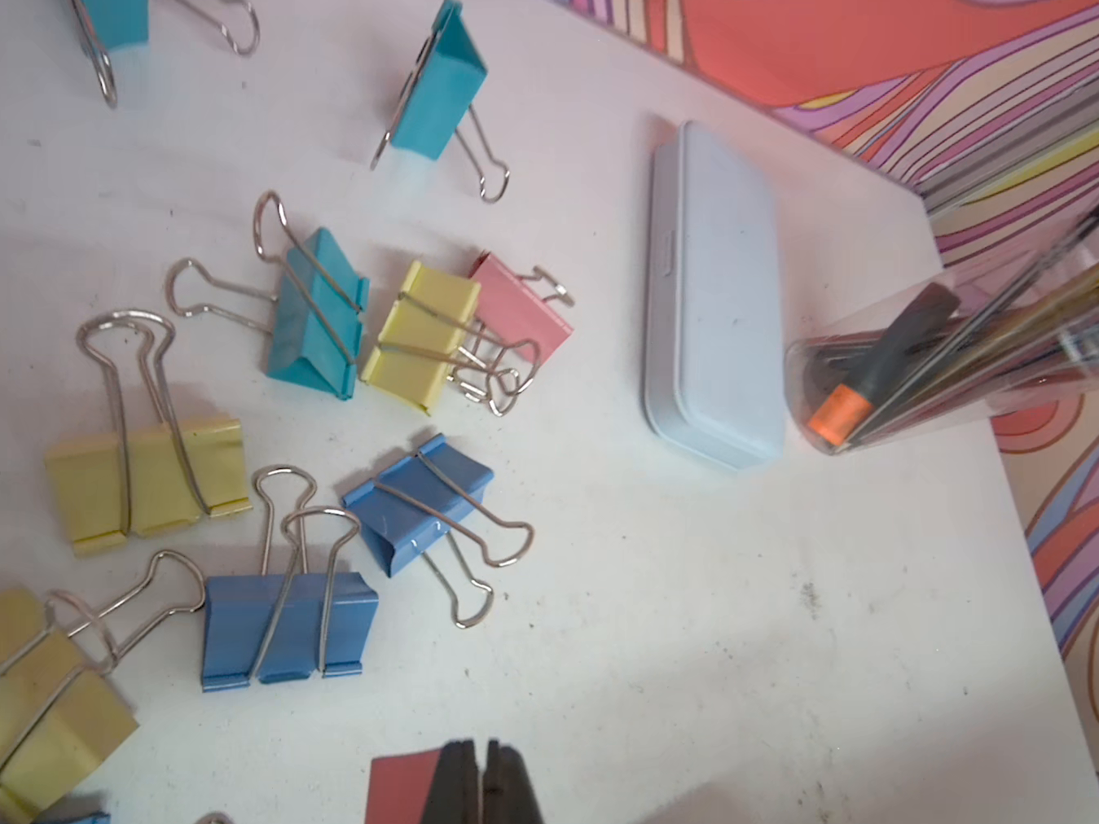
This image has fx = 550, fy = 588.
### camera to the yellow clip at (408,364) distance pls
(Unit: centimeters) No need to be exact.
approx. 22 cm

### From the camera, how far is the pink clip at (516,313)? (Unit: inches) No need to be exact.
approx. 10 in

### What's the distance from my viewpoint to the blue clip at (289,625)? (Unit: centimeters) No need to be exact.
approx. 17 cm

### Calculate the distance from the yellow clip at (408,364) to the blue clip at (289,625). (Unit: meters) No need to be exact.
approx. 0.10 m

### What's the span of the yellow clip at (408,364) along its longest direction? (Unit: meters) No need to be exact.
approx. 0.05 m

